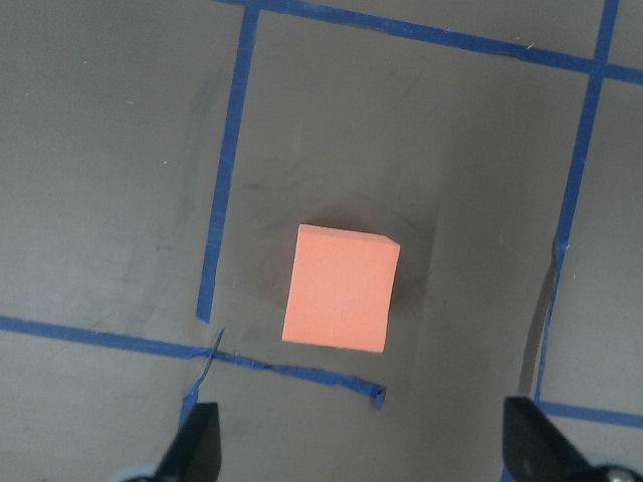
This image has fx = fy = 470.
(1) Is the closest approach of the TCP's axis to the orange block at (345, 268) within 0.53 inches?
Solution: No.
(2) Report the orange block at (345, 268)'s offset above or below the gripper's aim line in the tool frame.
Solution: Up by 1.2 inches.
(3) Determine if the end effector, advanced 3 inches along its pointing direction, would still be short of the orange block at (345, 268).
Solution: Yes.
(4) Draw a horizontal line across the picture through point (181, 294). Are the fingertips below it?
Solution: Yes.
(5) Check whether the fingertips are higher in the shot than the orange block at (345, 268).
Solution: No.
